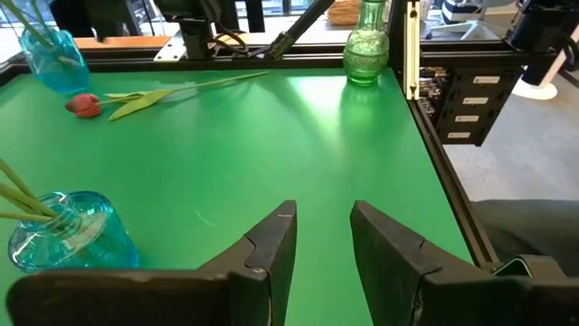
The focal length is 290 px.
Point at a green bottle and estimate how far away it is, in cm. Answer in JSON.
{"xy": [366, 44], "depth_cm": 46.2}
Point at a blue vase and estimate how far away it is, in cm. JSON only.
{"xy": [57, 63], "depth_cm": 47.7}
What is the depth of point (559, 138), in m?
1.643
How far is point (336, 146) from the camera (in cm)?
39.6
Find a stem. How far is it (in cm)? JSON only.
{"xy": [31, 217], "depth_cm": 19.9}
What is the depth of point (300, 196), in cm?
33.6
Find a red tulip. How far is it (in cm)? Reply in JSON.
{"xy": [83, 105], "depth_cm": 44.4}
